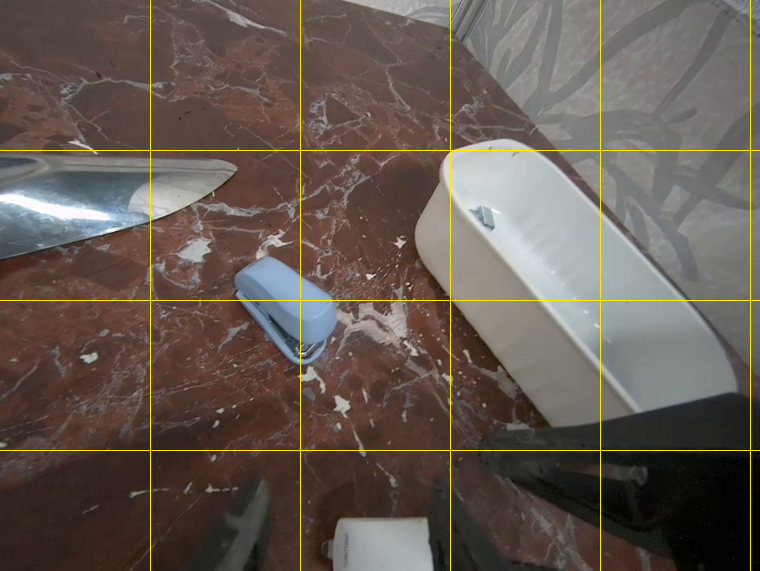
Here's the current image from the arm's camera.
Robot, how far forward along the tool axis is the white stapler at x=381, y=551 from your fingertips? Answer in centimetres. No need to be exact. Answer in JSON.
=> {"answer_cm": 2}
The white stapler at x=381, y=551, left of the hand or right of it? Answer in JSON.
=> {"answer": "right"}
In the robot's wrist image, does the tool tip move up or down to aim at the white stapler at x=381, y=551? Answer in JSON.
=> {"answer": "down"}
